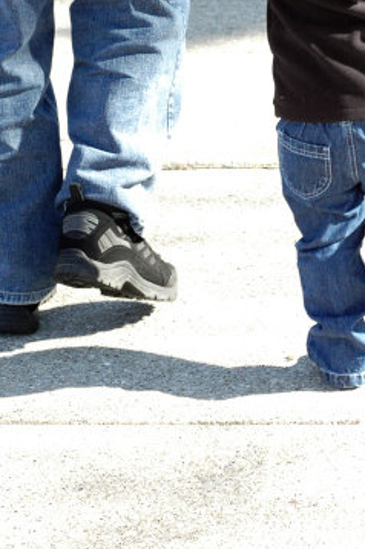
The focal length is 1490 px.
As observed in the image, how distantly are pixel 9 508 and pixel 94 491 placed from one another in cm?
16

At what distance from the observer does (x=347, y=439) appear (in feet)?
9.55

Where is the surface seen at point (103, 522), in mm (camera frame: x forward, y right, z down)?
(2704, -140, 441)

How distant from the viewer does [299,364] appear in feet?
10.5

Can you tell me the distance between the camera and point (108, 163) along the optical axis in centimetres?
324

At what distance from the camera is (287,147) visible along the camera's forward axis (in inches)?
117

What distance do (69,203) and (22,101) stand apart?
0.24 meters

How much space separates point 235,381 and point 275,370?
95mm

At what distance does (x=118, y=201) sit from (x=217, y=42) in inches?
77.5

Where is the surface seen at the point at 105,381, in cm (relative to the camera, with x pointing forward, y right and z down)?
(316, -16, 22)

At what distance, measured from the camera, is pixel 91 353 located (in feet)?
10.7

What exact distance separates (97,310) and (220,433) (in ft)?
2.08

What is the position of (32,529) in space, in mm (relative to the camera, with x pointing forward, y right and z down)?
(2691, -264, 451)

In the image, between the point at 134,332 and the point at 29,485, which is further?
the point at 134,332

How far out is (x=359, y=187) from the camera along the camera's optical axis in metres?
2.99

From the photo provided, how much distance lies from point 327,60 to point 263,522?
87 cm

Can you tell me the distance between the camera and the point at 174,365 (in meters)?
3.21

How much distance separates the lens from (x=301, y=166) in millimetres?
2944

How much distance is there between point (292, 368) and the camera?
317 cm
